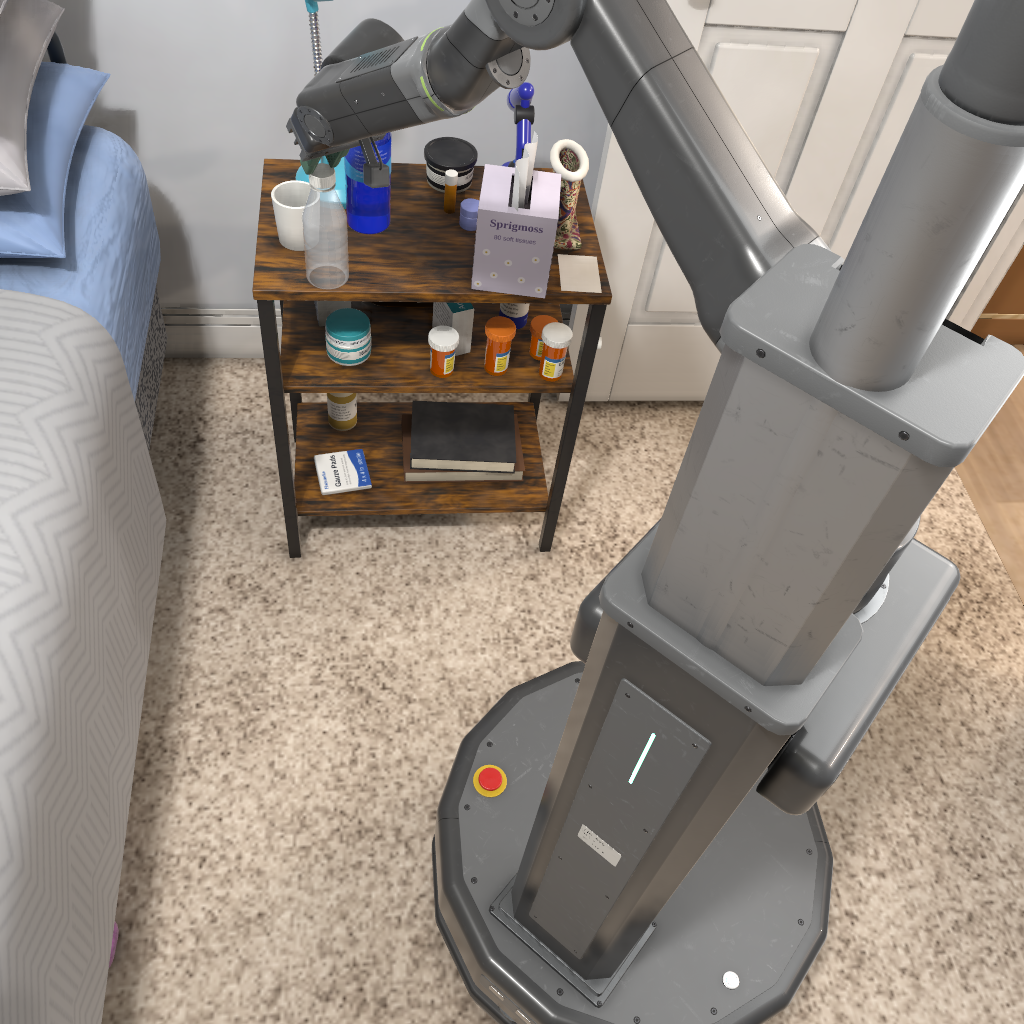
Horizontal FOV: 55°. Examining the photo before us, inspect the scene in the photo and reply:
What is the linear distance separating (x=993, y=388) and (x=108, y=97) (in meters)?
1.683

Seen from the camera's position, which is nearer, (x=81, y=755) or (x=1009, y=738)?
(x=81, y=755)

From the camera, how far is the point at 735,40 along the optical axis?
5.193ft

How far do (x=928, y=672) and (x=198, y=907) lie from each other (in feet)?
4.447

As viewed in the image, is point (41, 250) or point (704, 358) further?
point (704, 358)

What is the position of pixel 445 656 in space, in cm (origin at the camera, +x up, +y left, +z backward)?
(-26.2, 12.1, -177.8)

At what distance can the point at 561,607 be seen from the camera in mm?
1870

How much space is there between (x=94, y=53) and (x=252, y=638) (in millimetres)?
1032

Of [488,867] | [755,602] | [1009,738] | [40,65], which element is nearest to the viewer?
[755,602]

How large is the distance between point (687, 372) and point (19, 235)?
135.3cm

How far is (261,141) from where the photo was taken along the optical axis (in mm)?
1802

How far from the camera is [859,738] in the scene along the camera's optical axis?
0.826 m

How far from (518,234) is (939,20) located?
0.836m

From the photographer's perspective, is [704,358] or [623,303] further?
[704,358]

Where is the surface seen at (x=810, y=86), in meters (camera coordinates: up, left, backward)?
(0.721, -0.506, -1.660)

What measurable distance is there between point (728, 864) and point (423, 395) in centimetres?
122.5

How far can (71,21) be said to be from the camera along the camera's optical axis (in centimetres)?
160.2

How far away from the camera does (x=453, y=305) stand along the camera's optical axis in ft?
5.131

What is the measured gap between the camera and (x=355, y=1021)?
55.04 inches

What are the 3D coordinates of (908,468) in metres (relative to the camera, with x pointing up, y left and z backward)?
(0.021, -0.193, -0.478)

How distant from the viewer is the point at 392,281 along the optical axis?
1408 millimetres

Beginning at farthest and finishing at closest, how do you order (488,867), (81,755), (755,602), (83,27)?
1. (83,27)
2. (488,867)
3. (81,755)
4. (755,602)

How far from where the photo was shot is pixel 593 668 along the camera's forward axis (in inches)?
30.47
